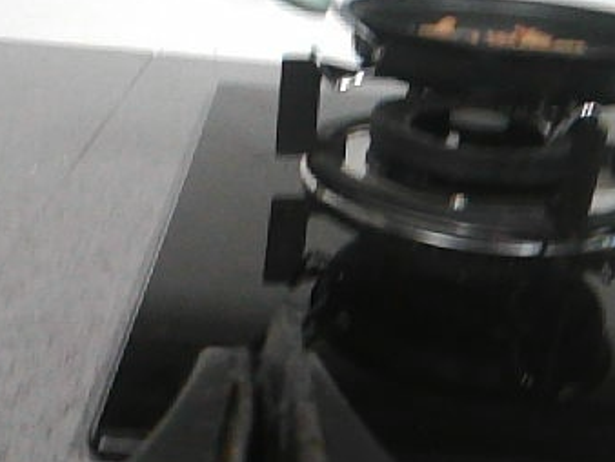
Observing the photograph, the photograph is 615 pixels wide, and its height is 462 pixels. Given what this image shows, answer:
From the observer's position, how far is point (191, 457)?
0.091 metres

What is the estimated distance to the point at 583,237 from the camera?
1.309ft

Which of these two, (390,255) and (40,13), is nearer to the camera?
(390,255)

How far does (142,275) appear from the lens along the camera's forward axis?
1.170 feet

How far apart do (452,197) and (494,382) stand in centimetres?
13.3

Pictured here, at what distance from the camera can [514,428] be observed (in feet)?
0.912

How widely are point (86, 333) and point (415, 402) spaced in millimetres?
117

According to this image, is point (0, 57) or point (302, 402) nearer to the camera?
point (302, 402)

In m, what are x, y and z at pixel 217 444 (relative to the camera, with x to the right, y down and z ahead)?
(-0.010, 0.023, 0.095)

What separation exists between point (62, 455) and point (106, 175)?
0.755 ft

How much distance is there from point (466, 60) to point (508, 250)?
0.277 feet

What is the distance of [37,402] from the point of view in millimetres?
273

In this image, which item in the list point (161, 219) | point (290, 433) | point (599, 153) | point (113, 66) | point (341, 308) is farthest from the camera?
point (113, 66)

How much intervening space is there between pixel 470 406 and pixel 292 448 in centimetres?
20.0

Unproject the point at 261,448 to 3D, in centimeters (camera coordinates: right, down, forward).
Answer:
(-0.6, 2.6, 10.9)

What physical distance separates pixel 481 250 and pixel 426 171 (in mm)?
51

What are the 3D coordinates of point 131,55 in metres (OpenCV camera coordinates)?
(-0.142, -0.142, 0.711)

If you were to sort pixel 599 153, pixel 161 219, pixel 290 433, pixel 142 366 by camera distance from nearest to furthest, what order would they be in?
pixel 290 433 → pixel 142 366 → pixel 599 153 → pixel 161 219

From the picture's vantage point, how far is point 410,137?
427 millimetres

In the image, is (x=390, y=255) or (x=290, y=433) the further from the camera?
(x=390, y=255)

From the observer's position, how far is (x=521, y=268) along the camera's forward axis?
0.385m

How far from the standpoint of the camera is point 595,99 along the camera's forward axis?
0.377 meters

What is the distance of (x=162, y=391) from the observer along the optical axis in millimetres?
280
